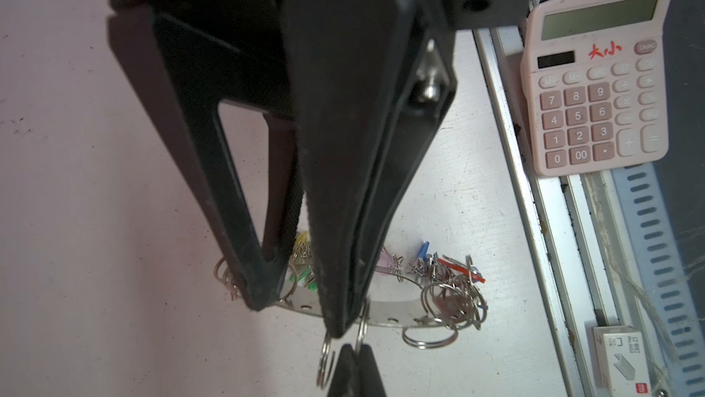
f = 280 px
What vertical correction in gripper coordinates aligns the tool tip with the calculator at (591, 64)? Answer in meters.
In the gripper frame, the vertical correction needed to align with the calculator at (591, 64) is 0.077 meters up.

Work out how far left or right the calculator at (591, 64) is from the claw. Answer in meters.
In the left-right direction, the calculator at (591, 64) is displaced from the claw by 0.218 meters to the right.

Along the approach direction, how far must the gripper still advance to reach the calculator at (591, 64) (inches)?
Only counting the approach direction, the calculator at (591, 64) is forward of the fingertip plane by 8.7 inches.

